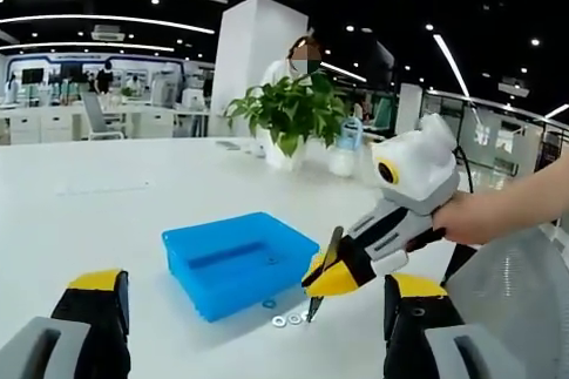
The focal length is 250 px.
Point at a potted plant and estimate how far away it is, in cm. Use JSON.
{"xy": [288, 113], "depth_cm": 69.3}
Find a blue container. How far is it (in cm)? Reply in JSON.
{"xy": [234, 263], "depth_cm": 32.3}
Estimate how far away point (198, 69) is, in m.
5.15
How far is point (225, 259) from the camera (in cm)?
32.8
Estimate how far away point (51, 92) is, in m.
3.68
